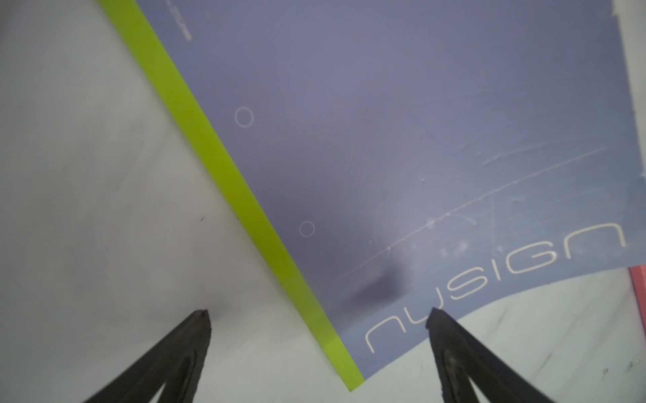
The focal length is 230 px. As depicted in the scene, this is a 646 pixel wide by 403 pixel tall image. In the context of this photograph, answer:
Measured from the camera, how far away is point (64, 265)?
85mm

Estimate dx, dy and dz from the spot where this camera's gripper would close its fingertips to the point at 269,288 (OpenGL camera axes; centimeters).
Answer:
(-2.3, 1.3, -0.5)

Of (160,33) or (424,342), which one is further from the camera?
(424,342)

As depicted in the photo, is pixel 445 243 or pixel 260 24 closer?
pixel 260 24

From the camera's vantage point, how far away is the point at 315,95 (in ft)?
0.271

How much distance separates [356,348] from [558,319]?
0.408ft

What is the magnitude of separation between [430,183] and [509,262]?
2.34 inches

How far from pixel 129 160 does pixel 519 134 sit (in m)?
0.151

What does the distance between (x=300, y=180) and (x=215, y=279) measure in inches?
2.09

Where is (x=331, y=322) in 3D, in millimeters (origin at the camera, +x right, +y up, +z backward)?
(5, -56, -108)

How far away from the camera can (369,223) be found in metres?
0.099

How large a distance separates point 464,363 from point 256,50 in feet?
0.393

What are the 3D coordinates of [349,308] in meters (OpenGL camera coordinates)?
(0.014, -0.050, -0.108)

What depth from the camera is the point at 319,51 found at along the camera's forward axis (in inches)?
3.11

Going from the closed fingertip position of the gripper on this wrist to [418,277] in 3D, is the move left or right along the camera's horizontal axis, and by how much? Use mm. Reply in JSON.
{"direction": "right", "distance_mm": 47}

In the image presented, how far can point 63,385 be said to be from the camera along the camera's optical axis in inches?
3.69

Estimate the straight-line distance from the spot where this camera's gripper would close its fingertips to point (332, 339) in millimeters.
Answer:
21

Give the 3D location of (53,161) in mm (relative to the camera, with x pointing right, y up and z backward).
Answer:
(-92, 11, -78)

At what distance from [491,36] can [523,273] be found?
0.103m

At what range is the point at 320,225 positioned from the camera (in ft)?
0.317

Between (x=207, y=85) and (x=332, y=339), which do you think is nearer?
(x=207, y=85)

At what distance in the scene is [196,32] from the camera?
75 millimetres

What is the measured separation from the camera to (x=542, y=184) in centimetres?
9.8

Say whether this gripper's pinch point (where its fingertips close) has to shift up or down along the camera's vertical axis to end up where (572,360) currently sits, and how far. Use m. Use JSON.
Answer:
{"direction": "down", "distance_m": 0.048}

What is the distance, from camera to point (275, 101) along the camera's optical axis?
3.23 inches
